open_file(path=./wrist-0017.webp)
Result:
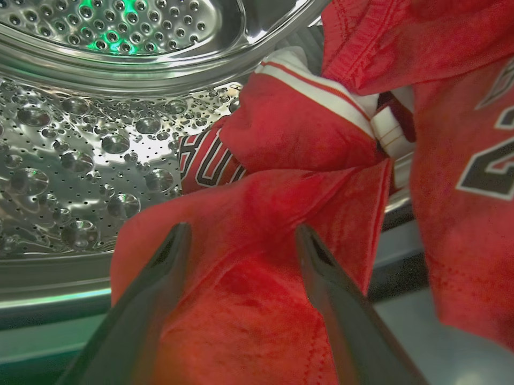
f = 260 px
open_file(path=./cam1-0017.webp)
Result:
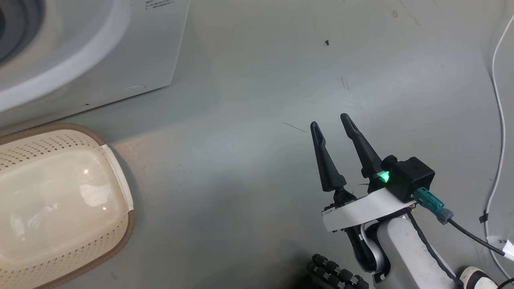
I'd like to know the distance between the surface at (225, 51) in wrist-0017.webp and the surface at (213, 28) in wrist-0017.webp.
About 2.7 cm.

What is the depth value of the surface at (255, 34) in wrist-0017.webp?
That's 29.9 cm.

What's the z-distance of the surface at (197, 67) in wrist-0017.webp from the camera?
About 30.8 cm.

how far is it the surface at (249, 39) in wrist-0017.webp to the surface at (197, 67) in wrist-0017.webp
They're about 6.6 cm apart.

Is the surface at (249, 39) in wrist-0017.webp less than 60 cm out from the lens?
yes

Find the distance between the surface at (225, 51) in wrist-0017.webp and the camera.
Roughly 30.9 cm from the viewpoint.

